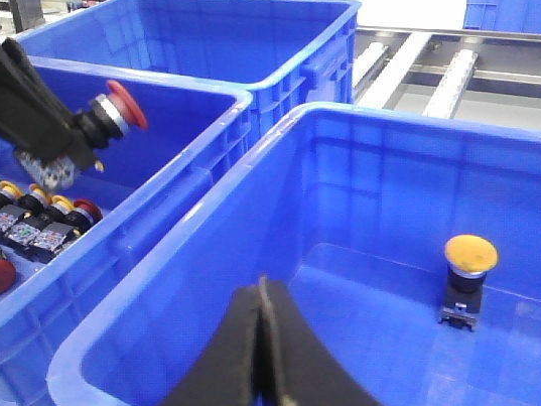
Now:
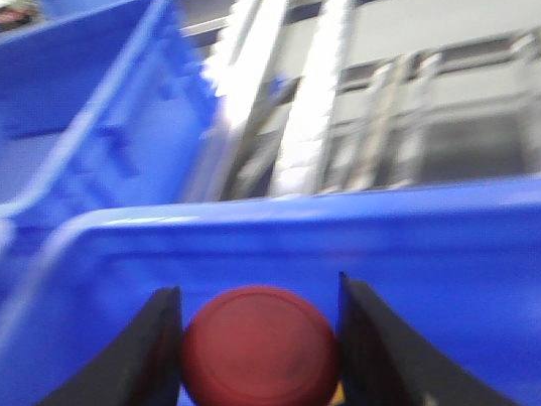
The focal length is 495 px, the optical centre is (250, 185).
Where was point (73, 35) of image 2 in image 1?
[264, 12]
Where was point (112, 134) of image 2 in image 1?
[308, 76]
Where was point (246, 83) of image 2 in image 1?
[377, 99]
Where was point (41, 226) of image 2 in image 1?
[259, 108]
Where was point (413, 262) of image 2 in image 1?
out of view
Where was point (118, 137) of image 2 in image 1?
[311, 80]
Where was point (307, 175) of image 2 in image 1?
hidden
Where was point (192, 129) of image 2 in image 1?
hidden
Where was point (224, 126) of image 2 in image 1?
hidden
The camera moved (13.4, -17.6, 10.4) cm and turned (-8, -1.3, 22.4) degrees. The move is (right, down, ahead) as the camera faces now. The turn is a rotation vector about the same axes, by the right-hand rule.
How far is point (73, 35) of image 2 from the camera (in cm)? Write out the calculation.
In image 1: (264, 12)
Lens distortion: small
With the camera's turn undone = (264, 12) rotated by (8, 1.3, -22.4) degrees = (191, -62)
Shift in x = 191 − 73 = 118 px
Pixels from centre = 191 − 250 = -59 px
Depth = (focal length × move right − pixels from centre × move ahead) ÷ shift = (495 × 13.4 − (-59) × 10.4) ÷ 118 = (6633 − (-613.6)) ÷ 118 = 7246.6 ÷ 118 = 61.4 cm
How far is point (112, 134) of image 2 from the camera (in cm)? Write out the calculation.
In image 1: (308, 76)
Lens distortion: small
With the camera's turn undone = (308, 76) rotated by (8, 1.3, -22.4) degrees = (260, -15)
Shift in y = -15 − 134 = -149 px
Pixels from centre = -15 − 185 = -200 px
Depth = (focal length × move down − pixels from centre × move ahead) ÷ shift = (495 × (-17.6) − (-200) × 10.4) ÷ (-149) = (-8712 − (-2080)) ÷ (-149) = -6632 ÷ (-149) = 44.5 cm
